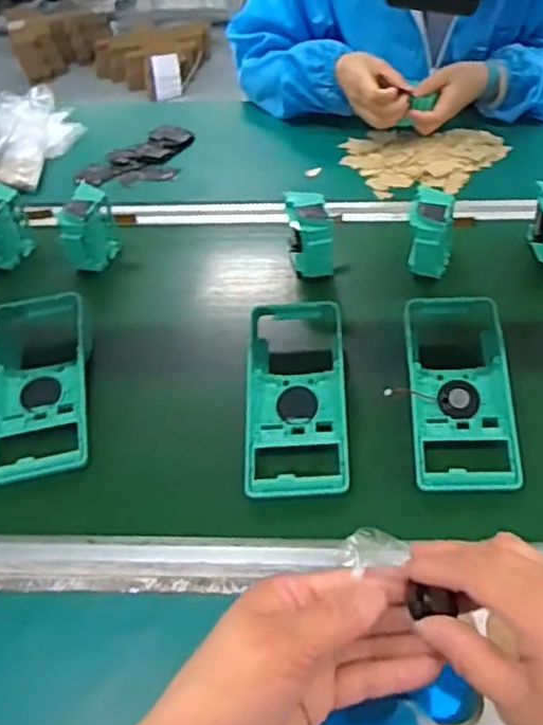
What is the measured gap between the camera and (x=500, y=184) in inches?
33.06

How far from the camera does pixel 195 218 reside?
0.833 meters

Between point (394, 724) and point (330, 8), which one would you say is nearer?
point (394, 724)

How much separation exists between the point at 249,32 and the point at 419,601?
36.80 inches

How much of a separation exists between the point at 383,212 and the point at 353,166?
0.129 m

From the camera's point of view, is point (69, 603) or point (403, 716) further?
point (69, 603)

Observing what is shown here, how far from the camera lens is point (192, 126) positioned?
1.056 metres

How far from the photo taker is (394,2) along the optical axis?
2.335 feet

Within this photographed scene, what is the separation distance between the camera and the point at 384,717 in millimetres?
422

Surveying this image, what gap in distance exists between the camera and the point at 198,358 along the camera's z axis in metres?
0.709

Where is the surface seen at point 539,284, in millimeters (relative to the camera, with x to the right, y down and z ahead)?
(292, -88, 730)

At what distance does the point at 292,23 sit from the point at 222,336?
53.9cm

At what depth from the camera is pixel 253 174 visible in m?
0.924

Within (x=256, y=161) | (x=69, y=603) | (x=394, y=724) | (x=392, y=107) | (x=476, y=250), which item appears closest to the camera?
(x=394, y=724)

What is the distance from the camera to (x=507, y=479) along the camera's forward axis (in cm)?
54.3

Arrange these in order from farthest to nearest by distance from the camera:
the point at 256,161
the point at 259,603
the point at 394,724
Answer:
the point at 256,161 > the point at 394,724 > the point at 259,603

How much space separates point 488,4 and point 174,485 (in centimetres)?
73.8

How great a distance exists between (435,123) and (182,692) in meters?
0.770

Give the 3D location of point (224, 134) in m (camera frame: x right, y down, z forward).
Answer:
(-0.066, -0.345, 1.017)

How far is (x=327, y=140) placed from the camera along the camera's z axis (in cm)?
97.2

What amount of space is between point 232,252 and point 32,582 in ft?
1.294

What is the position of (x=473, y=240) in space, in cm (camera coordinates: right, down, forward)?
(22.1, -13.5, 72.9)

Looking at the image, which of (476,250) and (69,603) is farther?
(476,250)
